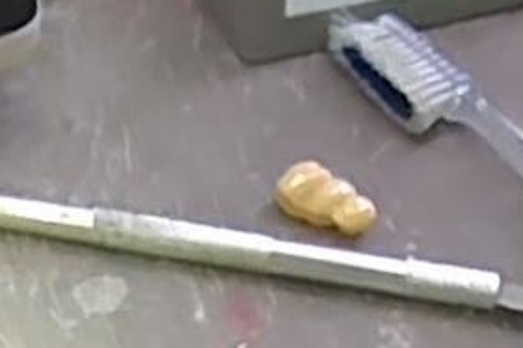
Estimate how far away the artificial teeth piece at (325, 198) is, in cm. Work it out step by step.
Edges: (281, 175), (367, 230)
Actual size ≈ 2.3 cm
Size in the image = √((367 - 281)² + (230 - 175)²) = 102 px
Focal length ≈ 1260 px
Depth = focal length × actual size / size in the image = 1260 × 2.3 / 102 = 28.4 cm
